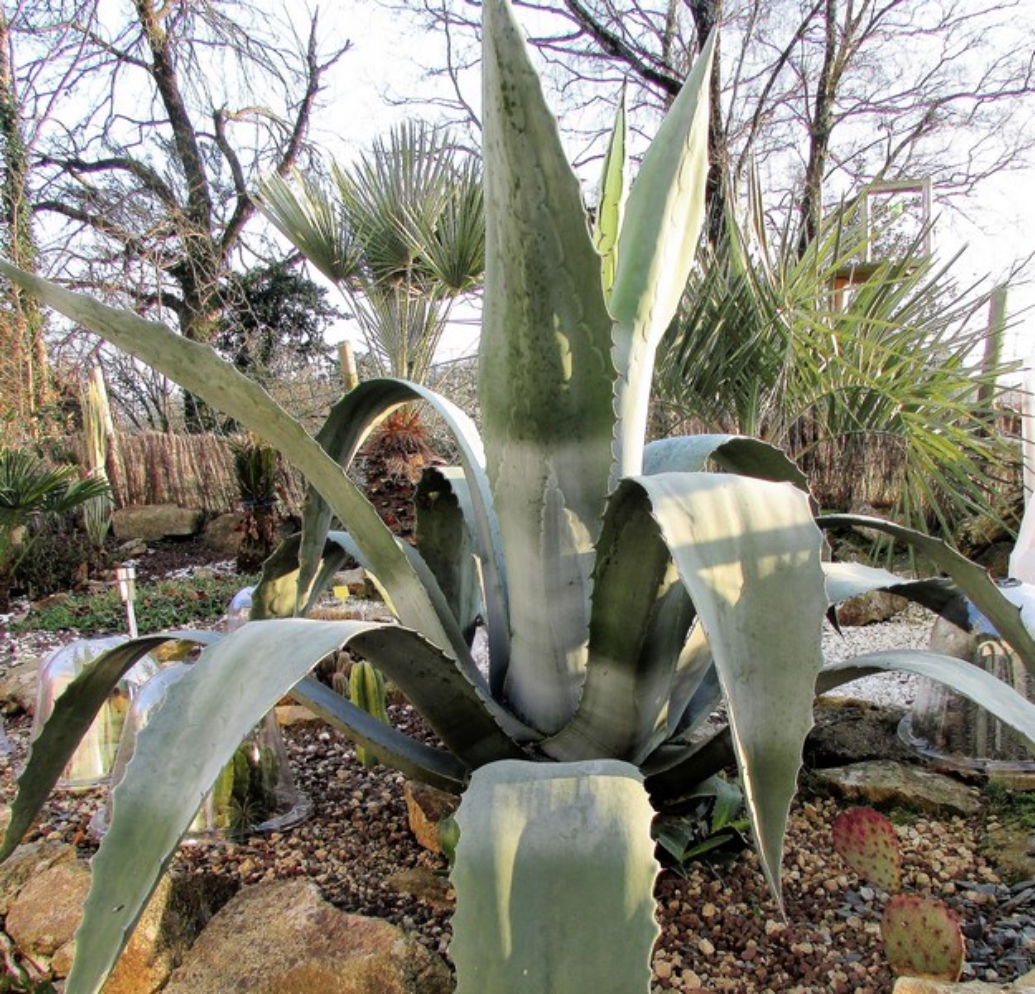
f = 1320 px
<question>depth of the limestone rock at <900, 787></question>
<answer>I'd estimate 2.20 m.</answer>
<question>As seen in the photo, which lies farther from the camera: the spot at pixel <631, 588> or the spot at pixel <613, 201>?</question>
<answer>Probably the spot at pixel <613, 201>.</answer>
<question>Quick one: the spot at pixel <484, 827> nearer the lens than the spot at pixel <366, 401>? True or false?</question>
<answer>True</answer>
